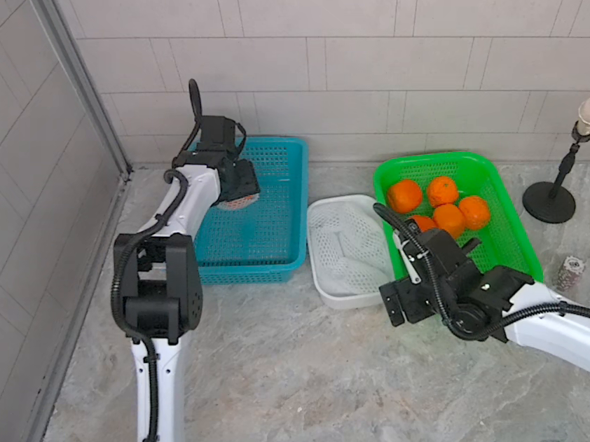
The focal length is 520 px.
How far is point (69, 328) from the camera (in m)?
0.99
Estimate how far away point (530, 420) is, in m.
0.85
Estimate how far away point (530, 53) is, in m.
1.03
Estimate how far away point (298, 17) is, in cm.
97.8
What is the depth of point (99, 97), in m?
1.10
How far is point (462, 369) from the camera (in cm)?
91.0
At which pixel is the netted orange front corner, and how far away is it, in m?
(476, 211), 1.061 m
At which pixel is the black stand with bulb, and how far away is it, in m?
(549, 202), 1.141 m
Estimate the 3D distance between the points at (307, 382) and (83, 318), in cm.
44.2
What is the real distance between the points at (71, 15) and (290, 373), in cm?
77.3
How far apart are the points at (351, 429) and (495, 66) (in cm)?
75.0
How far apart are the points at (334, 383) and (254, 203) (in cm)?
37.9
